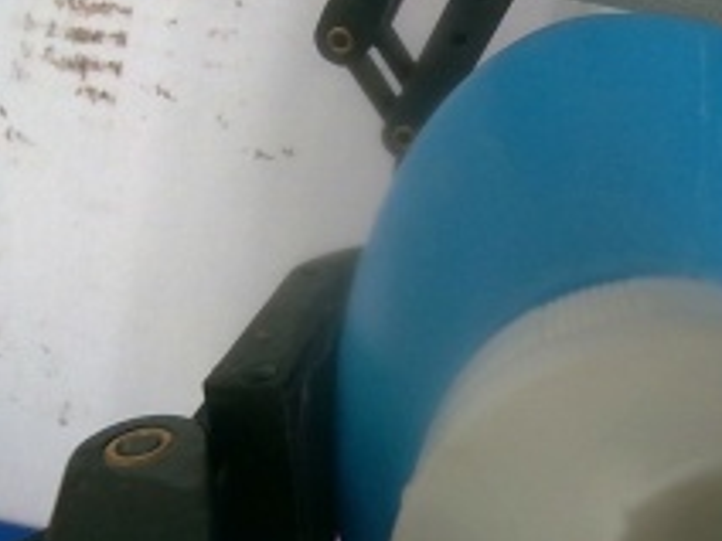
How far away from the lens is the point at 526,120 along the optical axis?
2.78 inches

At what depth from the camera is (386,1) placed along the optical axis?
139 millimetres

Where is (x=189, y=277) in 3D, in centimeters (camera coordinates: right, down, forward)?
(-6.8, 0.3, 32.1)

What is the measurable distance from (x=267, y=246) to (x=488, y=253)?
0.818 ft

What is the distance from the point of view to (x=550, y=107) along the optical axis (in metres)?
0.070

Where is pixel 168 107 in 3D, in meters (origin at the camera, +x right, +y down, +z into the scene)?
(-0.074, -0.064, 0.308)

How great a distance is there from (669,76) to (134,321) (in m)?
0.291

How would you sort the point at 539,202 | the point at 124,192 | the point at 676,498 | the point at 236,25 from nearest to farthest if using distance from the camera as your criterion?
the point at 676,498 < the point at 539,202 < the point at 236,25 < the point at 124,192

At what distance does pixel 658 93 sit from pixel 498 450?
0.127 ft

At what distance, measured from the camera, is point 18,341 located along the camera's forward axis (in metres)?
0.339

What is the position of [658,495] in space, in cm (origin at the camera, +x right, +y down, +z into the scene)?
(1.8, 1.4, 4.3)

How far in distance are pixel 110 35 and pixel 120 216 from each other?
0.231 feet

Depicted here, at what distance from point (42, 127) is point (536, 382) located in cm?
30.6

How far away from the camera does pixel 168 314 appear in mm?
326

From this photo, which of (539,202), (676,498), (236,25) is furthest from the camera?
(236,25)

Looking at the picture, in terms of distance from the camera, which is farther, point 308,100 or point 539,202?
point 308,100

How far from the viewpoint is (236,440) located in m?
0.077

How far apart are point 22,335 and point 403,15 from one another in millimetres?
206

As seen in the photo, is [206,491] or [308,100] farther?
[308,100]

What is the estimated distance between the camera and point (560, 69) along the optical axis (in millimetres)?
71

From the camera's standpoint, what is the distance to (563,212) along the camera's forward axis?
6.6cm

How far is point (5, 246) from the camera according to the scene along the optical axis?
1.088 feet

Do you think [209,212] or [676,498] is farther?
[209,212]
